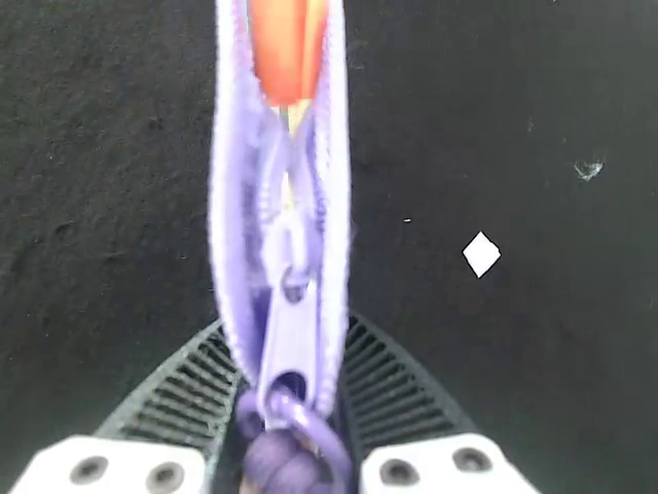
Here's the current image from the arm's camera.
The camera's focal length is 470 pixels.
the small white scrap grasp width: 0.9 in
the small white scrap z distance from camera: 12.5 in
